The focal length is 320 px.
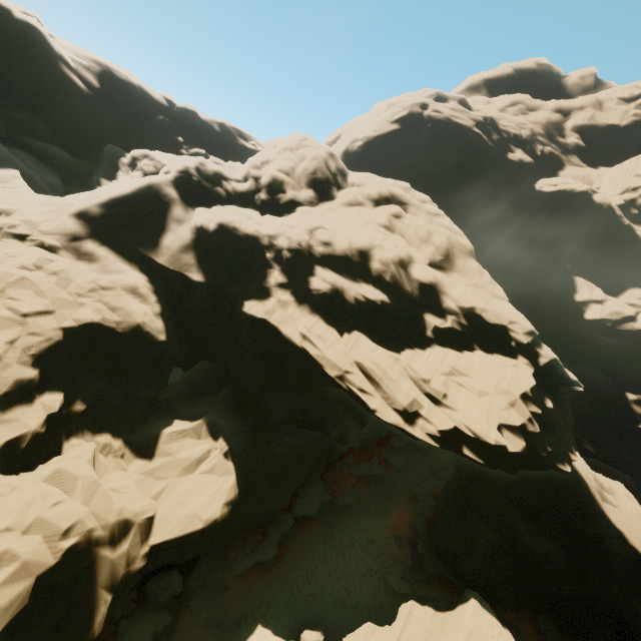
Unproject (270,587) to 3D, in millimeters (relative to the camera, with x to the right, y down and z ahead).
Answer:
(-2966, 15967, 19172)

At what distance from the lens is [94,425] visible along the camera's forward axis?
664 inches

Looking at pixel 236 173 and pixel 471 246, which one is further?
pixel 236 173

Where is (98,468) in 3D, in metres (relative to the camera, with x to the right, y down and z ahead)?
(-10.79, 7.19, 15.59)

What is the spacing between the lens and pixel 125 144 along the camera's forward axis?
140 ft

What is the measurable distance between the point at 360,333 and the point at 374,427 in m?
17.9

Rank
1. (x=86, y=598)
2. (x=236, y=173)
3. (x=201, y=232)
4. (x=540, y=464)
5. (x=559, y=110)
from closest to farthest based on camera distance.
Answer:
(x=86, y=598)
(x=540, y=464)
(x=201, y=232)
(x=236, y=173)
(x=559, y=110)

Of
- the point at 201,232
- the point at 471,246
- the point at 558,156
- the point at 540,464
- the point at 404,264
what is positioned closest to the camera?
the point at 540,464

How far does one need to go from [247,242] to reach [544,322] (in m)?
50.5

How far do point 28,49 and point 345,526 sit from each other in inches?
2077

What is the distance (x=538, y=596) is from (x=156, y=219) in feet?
128

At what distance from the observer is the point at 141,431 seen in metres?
18.6

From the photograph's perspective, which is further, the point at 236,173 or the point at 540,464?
the point at 236,173

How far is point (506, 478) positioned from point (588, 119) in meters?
79.8

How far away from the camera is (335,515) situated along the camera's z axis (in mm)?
26500

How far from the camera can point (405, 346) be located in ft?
64.3

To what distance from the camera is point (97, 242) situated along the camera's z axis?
22.9 m

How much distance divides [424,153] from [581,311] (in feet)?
132

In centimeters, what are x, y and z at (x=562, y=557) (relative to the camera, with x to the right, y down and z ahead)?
(1630, 1596, 2159)

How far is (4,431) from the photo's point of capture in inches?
522

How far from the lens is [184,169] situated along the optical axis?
2880 cm

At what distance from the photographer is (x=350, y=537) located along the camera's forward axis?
25.0 metres
